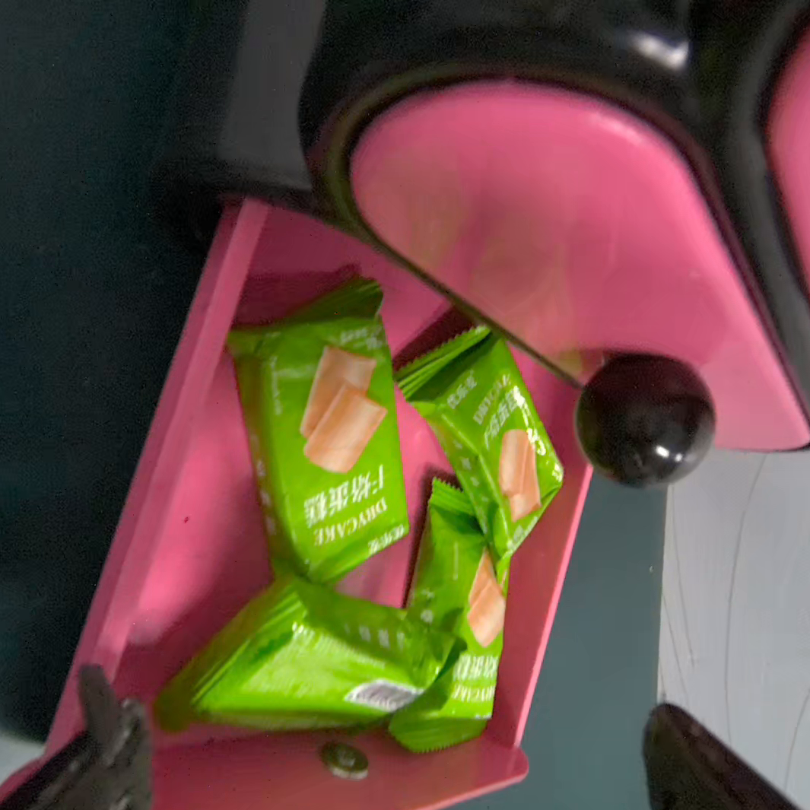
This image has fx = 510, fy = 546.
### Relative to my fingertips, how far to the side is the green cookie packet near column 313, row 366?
I'd say 2 cm left.

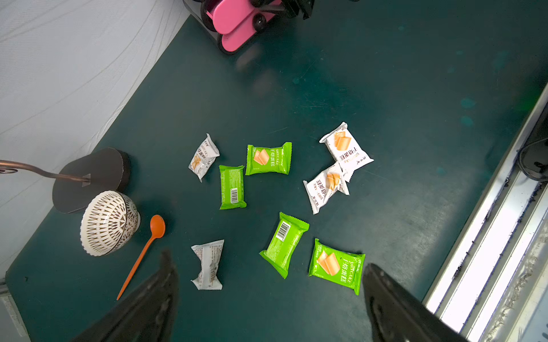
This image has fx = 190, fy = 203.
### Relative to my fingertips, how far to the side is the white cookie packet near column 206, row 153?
I'd say 13 cm left.

